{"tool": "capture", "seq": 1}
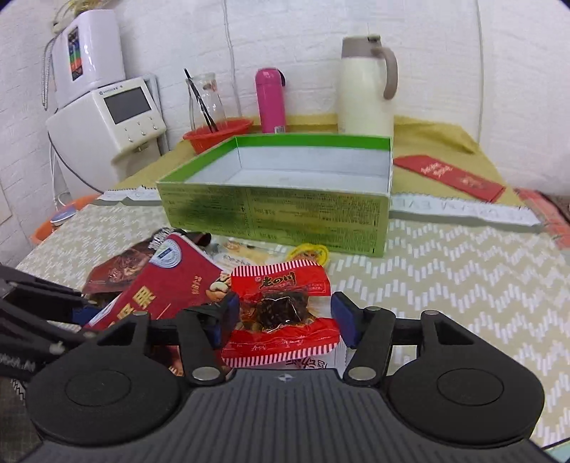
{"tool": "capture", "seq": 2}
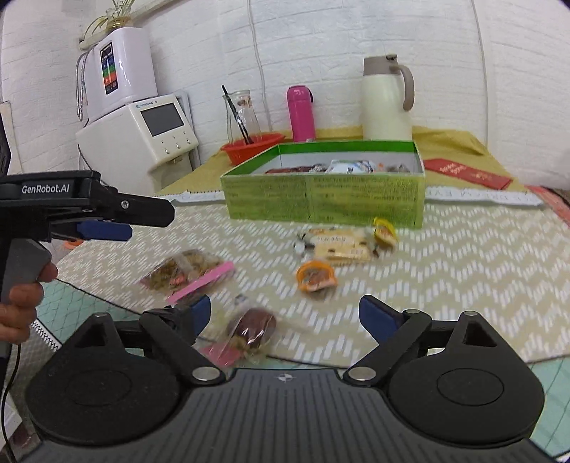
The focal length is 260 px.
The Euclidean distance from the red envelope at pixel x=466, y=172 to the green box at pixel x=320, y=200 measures 0.353 m.
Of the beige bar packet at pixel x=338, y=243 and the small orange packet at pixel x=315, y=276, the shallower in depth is the small orange packet.
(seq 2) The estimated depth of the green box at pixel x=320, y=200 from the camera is 0.330 m.
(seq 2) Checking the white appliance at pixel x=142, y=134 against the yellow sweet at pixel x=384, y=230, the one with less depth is the yellow sweet.
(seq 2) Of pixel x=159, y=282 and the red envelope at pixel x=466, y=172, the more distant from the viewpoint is the red envelope at pixel x=466, y=172.
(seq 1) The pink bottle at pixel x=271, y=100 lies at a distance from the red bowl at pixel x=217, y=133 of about 0.152 m.
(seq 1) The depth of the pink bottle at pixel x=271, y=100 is 0.583 m.
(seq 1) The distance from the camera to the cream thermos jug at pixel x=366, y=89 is 0.477 m.
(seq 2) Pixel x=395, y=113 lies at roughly 0.549 m from the camera.
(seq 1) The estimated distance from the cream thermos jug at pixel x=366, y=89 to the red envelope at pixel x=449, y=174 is 0.241 m.
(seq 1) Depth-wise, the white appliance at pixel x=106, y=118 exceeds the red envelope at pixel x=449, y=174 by 0.171 m.
